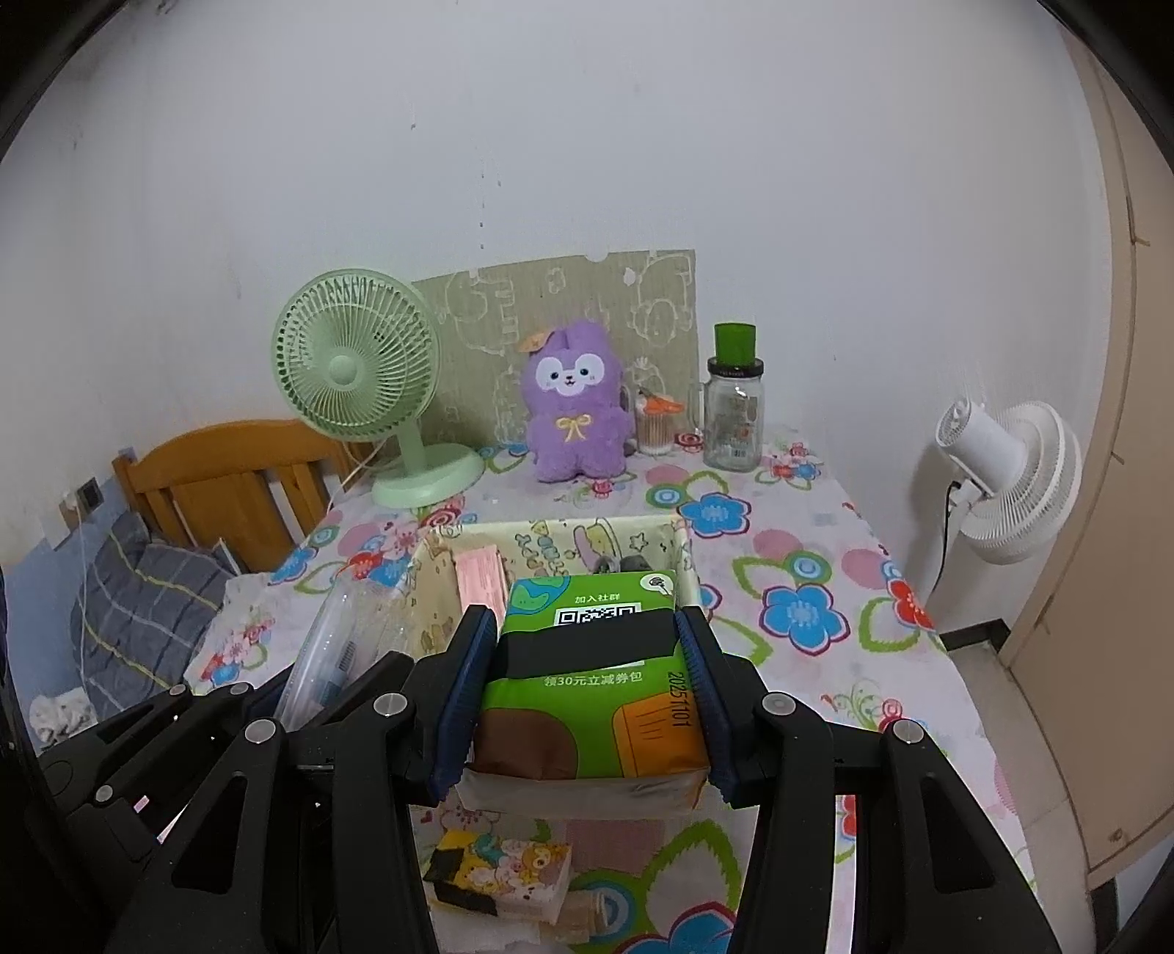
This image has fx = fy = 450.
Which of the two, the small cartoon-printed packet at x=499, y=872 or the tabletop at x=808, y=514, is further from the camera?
The tabletop.

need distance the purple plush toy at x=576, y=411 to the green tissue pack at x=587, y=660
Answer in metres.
~0.490m.

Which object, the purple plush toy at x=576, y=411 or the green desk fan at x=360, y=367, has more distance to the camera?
The purple plush toy.

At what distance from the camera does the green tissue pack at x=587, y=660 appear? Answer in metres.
~0.104m.

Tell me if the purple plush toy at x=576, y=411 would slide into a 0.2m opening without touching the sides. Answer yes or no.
Yes.

